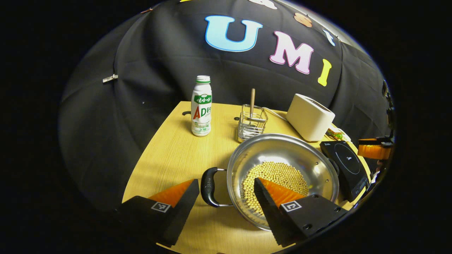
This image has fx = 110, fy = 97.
Would nudging the white toaster leftward in the camera's view give it more room from the white bottle at (201, 106)?
Options: no | yes

no

With x increasing rightward, is the step dx from the white toaster to the image centre positive?
Options: no | yes

no

